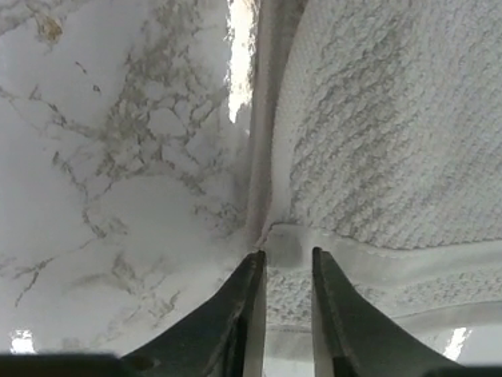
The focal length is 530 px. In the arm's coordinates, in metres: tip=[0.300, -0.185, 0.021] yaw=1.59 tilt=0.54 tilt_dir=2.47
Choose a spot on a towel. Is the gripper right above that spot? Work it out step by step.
Towel: pixel (490, 127)
Going straight down, the gripper lands at: (274, 248)
Error right in the image: about 0.071 m
Error up in the image: about 0.030 m
Image right, in the arm's axes = (cos(yaw), sin(yaw)) = (cos(1.59), sin(1.59)) = (-0.019, 1.000)
Image up, in the arm's axes = (-sin(yaw), cos(yaw)) = (-1.000, -0.019)
Move = error right * image right + error up * image up = 0.071 * (-0.019, 1.000) + 0.030 * (-1.000, -0.019) = (-0.031, 0.070) m
Target = tip + move = (0.300, -0.185) + (-0.031, 0.070) = (0.269, -0.115) m
Length of the move = sqrt((-0.031)^2 + 0.070^2) = 0.077 m
Lined up (within 0.02 m)? 0.077 >= 0.02, so no
